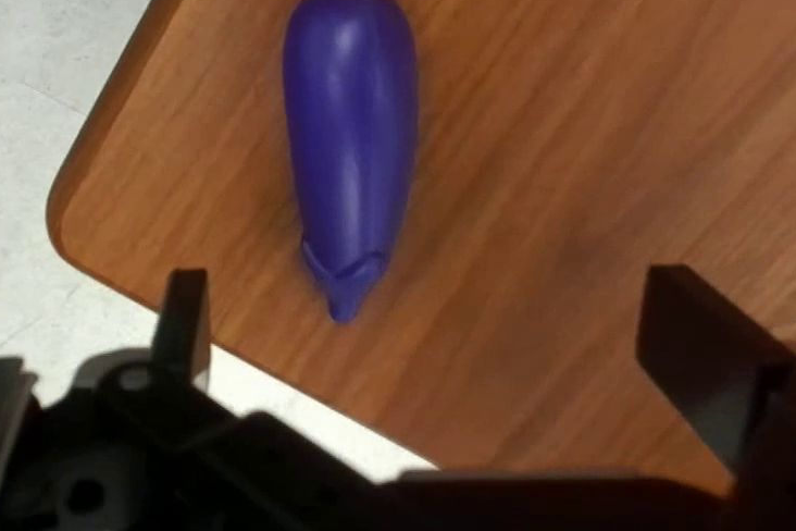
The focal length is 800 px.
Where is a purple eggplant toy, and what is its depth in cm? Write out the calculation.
Location: (351, 45)
Opposite edges: (292, 155), (415, 148)
Apparent span = √((415 - 292)² + (155 - 148)²) = 123 px
Physical span ≈ 3.2 cm
Depth = focal length × physical span / apparent span = 800 × 3.2 / 123 = 20.8 cm
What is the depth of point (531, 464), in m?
0.25
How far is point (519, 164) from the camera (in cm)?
22.0
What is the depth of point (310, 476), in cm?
8.8
